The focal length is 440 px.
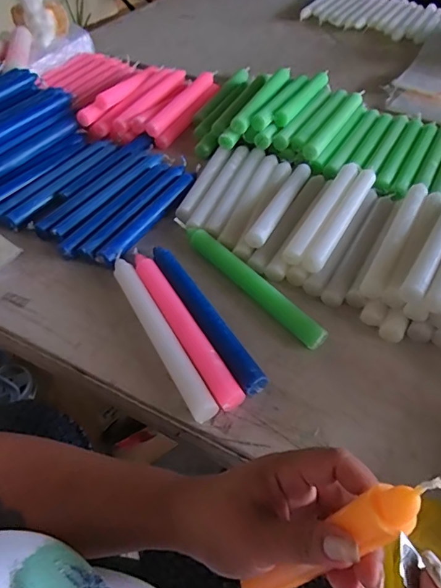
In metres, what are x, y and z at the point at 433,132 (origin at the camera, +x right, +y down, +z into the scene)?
(0.328, -0.249, 0.673)

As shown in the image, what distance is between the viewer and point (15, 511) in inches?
11.18

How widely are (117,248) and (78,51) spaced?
1.919ft

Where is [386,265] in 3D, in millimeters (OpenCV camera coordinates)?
(172, -29, 453)

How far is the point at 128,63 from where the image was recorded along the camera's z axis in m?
0.84

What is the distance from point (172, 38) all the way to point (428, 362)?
0.93m

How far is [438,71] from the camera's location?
84.0 cm

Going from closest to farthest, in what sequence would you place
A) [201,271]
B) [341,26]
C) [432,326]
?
1. [432,326]
2. [201,271]
3. [341,26]

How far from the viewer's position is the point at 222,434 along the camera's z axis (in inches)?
14.84

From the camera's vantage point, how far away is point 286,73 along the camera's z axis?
71.2cm

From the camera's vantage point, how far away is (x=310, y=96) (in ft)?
2.27

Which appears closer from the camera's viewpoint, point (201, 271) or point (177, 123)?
point (201, 271)

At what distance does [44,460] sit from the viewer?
1.018ft

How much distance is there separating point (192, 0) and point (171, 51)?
24.7 cm

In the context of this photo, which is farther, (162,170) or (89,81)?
(89,81)

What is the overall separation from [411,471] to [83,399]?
2.727 ft

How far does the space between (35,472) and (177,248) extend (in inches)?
11.39

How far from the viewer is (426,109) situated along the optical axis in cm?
74.0

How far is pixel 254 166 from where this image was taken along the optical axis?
0.61m

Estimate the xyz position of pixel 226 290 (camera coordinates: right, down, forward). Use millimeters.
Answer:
(6, -3, 478)

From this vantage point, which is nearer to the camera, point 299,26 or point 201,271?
point 201,271

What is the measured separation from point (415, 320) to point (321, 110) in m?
0.40

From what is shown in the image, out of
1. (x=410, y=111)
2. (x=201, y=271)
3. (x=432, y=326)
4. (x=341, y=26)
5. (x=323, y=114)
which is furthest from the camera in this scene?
(x=341, y=26)
